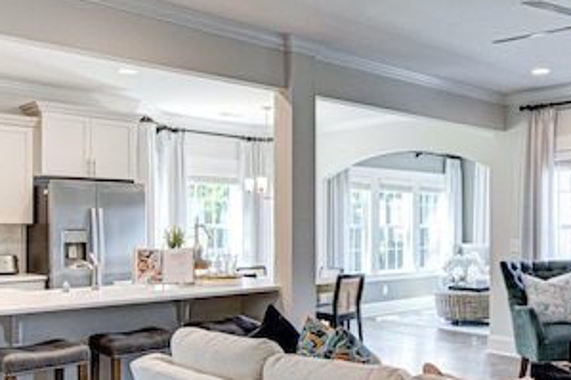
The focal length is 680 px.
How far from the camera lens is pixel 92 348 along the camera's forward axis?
14.4 ft

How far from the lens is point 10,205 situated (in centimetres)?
657

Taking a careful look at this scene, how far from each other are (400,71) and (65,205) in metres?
3.27

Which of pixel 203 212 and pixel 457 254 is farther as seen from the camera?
pixel 457 254

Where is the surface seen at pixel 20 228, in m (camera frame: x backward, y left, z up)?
(-6.90, 2.49, -0.38)

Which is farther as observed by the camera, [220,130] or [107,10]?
[220,130]

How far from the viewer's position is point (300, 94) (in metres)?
5.07

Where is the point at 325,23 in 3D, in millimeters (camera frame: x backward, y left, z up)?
(-4642, -285, 1120)

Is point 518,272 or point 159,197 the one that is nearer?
point 518,272

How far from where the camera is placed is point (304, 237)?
5.01m

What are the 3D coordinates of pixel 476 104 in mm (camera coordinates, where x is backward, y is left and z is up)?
(-6687, -1935, 870)

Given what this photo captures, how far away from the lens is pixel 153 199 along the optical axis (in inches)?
317

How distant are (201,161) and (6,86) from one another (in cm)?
253

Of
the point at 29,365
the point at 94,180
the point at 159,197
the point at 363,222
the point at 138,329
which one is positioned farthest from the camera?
the point at 363,222

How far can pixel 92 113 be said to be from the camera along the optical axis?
6.95 meters

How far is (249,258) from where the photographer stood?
29.5 feet

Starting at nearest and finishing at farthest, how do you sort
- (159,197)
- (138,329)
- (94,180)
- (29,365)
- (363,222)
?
(29,365) → (138,329) → (94,180) → (159,197) → (363,222)

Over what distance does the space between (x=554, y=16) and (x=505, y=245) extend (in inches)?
128

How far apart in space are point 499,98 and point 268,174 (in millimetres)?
3442

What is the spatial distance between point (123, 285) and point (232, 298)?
0.79m

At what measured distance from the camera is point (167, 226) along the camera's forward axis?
27.0ft

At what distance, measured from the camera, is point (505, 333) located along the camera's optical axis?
22.4 feet

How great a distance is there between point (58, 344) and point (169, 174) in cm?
426
